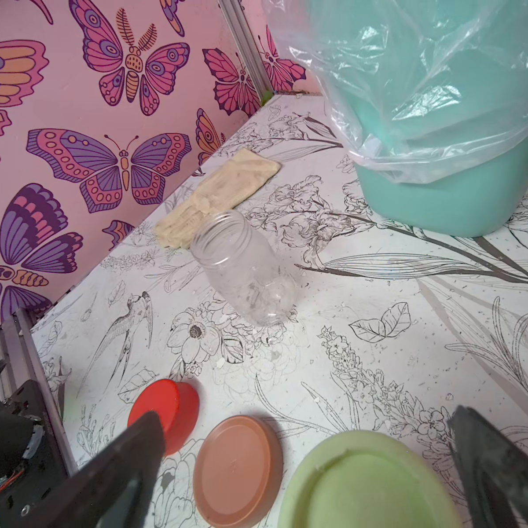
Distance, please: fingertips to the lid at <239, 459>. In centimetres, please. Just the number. 22.2
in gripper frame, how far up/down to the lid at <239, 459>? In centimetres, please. 18.6 down
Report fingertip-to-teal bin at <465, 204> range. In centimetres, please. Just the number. 27.5
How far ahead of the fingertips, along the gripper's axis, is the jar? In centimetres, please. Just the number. 19.6
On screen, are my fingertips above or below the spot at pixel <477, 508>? above
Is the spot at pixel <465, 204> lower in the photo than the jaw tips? no
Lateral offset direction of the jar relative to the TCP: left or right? left
